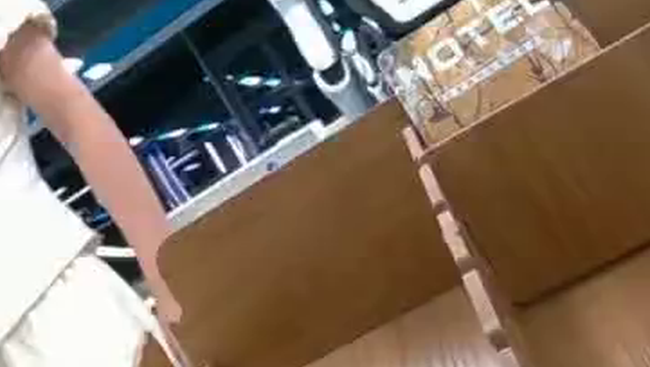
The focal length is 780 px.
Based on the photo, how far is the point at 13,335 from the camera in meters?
0.619

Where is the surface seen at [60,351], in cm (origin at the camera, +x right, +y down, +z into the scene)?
(-22.2, 14.1, 62.8)

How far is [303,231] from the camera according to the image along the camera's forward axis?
246 millimetres

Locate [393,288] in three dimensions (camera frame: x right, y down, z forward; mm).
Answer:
(21, 33, 246)

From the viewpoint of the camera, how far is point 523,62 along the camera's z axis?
228 millimetres

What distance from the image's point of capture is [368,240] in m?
0.245

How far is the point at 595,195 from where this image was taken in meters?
0.210

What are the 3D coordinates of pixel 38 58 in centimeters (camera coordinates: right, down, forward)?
(-27.4, -11.9, 72.2)

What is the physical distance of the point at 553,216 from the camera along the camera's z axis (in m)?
0.212

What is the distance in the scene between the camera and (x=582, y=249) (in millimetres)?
213

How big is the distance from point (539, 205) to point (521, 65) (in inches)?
1.67

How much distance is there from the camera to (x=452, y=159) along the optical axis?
21.3 cm

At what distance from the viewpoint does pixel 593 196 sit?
0.210 m
